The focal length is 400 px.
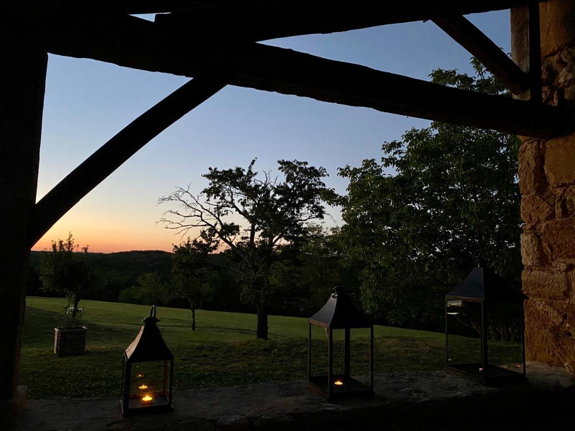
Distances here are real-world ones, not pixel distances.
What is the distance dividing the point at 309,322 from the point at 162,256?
43.1 ft

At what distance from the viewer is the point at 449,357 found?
2465 mm

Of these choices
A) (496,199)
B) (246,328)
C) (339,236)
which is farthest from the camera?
(246,328)

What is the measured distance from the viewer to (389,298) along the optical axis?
8.12m

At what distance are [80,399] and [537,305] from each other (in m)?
2.69

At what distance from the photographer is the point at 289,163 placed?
34.8 feet

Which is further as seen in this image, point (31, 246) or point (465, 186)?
point (465, 186)

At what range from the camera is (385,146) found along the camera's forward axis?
881cm

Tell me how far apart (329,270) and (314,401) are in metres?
9.47

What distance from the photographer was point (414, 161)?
7719 millimetres

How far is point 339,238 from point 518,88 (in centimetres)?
652

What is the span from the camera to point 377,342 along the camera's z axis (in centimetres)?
795

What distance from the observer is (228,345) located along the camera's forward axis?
26.2 ft

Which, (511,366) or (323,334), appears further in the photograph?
(323,334)

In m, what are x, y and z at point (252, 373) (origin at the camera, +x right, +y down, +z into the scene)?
(-0.51, 2.29, 5.74)

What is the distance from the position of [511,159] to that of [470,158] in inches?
27.2

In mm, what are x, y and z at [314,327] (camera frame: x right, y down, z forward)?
(798, 3371, 11906)

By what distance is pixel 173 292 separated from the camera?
35.0 ft

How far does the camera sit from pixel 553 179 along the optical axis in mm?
2521

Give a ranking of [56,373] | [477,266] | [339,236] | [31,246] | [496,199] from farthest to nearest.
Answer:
[339,236]
[496,199]
[56,373]
[477,266]
[31,246]

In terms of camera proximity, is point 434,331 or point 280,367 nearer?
point 280,367

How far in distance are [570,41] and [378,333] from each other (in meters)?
8.17

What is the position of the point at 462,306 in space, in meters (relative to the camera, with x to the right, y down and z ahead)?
(1.17, 0.61, 2.67)
